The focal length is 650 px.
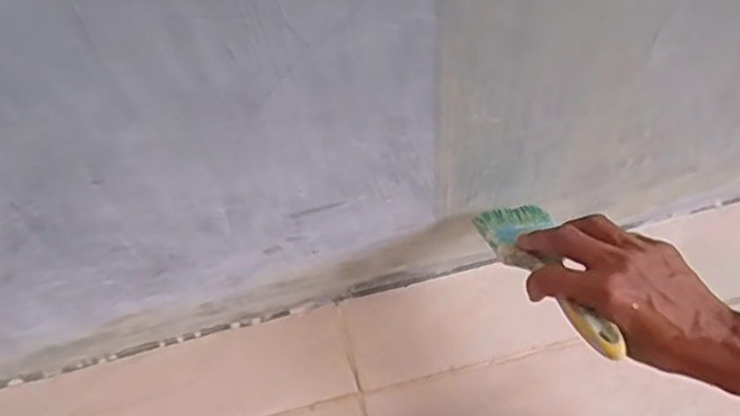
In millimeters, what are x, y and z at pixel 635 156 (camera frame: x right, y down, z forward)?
(246, -48, 605)

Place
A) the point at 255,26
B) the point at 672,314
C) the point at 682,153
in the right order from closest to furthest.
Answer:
the point at 255,26, the point at 672,314, the point at 682,153

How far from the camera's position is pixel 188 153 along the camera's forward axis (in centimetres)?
45.1

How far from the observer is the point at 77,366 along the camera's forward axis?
0.650m

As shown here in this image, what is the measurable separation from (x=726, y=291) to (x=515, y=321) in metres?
0.237

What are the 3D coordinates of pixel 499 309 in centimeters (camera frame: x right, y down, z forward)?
(12.9, 10.2, 65.3)

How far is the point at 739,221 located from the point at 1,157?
2.249ft

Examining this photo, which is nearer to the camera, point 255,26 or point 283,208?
point 255,26

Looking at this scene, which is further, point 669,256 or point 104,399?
point 104,399

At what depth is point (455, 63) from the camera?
44.2 cm

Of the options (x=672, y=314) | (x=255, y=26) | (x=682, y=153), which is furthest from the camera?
(x=682, y=153)

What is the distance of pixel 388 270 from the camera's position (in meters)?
0.658

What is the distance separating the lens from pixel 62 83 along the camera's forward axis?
372 mm

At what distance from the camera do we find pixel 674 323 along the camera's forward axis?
0.426 metres

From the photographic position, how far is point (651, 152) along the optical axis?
60.3 centimetres

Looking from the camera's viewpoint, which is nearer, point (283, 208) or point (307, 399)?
point (283, 208)

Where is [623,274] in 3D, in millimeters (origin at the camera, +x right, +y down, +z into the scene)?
(169, 45, 438)

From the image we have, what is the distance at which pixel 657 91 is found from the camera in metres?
0.518

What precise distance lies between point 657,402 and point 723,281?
7.20 inches

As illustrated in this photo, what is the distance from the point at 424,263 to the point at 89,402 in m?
0.353

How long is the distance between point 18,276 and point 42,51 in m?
0.235

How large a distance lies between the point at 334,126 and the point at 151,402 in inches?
13.92

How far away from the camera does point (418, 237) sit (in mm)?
627
